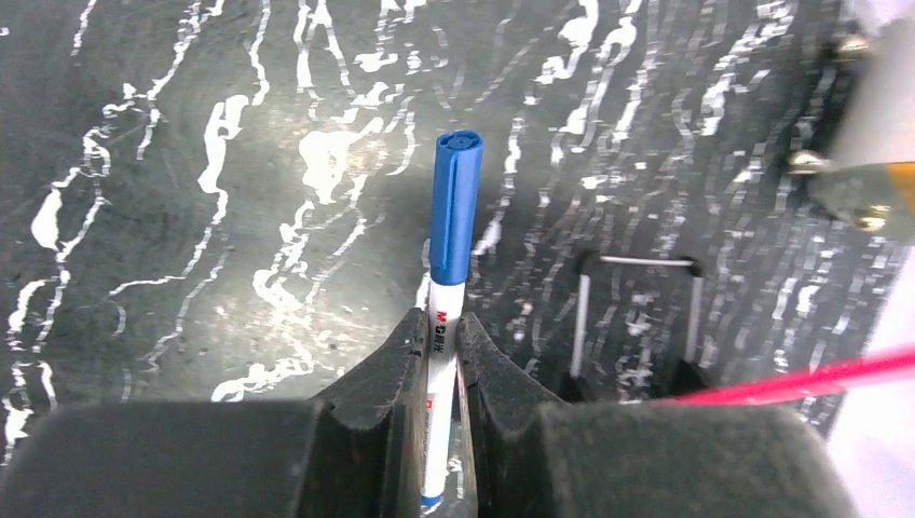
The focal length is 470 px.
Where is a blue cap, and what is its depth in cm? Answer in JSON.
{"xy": [459, 146], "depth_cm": 11.5}
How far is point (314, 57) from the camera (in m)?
0.249
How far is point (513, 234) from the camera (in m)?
0.337
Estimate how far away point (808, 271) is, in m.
0.560
